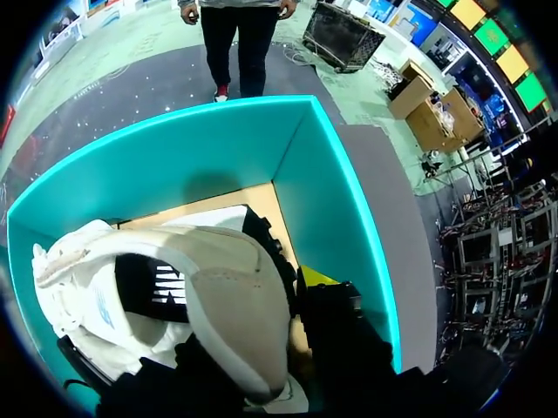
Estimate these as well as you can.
Compute the depth of the spot at (399,62) in camera coordinates. Report lengths in centimeters.
The depth is 246 centimeters.

How much distance lies between the spot at (341,225) and the spot at (189,198), point to point, in centimeters?
It comes to 16 centimeters.

Depth reading at the spot at (180,58), in centimeters?
Its depth is about 122 centimeters.

Which would the camera see as farther away: the spot at (421,211) or the spot at (341,225)?
The spot at (421,211) is deeper.

Tell me the distance from the viewpoint to the spot at (140,156). Report lengths in centimeters.
Close to 9 centimeters.

What's the distance to the spot at (317,89) from the camera position, in centimeters?
The spot at (317,89) sits about 143 centimeters away.

